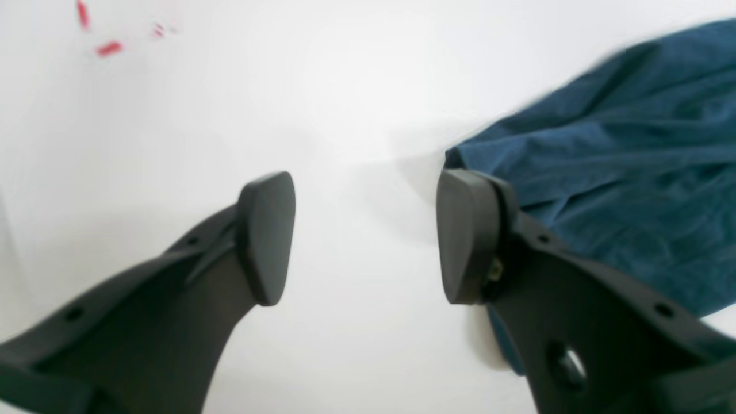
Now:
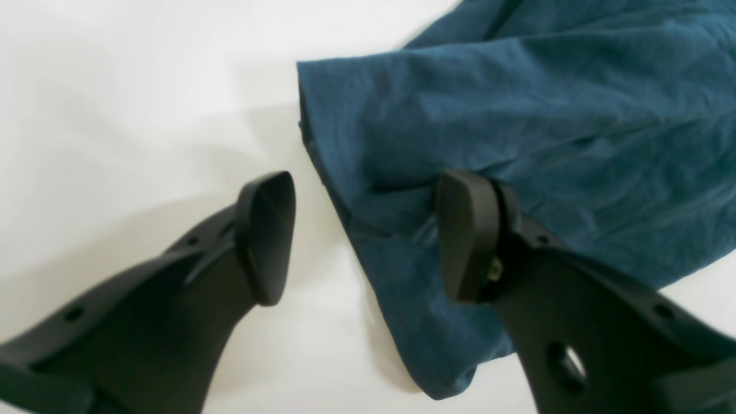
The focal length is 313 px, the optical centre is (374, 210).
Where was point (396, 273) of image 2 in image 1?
hidden
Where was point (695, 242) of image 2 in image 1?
out of view
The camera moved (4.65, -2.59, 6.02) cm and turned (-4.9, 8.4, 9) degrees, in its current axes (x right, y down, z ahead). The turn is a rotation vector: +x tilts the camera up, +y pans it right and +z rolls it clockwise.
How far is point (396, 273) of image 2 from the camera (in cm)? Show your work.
In image 1: hidden, so can't triangulate
Depth by eye: about 12.9 cm
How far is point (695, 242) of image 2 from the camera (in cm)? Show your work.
In image 1: out of view, so can't triangulate
Depth by eye: about 13.6 cm
